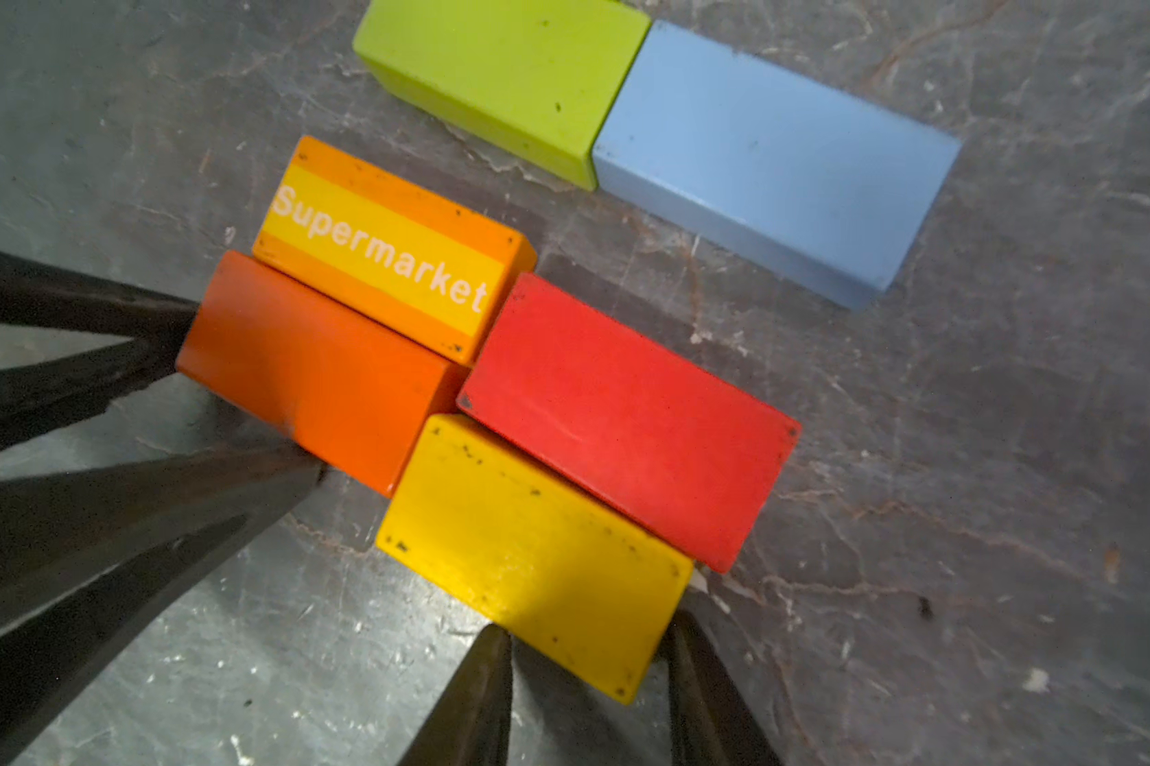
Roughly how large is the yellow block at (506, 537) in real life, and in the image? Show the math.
Physical span: about 5.9 cm
Opposite edges: (404, 473), (661, 634)
Span in the image = sqrt((661 - 404)^2 + (634 - 473)^2) = 303 px
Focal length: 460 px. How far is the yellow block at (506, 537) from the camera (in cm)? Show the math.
Distance = focal length * physical span / span in the image = 460 * 5.9 / 303 = 9.0 cm
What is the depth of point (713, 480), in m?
0.084
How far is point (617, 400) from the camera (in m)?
0.087
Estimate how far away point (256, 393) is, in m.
0.104
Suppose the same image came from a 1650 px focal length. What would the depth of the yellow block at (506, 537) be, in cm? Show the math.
Distance = focal length * physical span / span in the image = 1650 * 5.9 / 303 = 32.1 cm
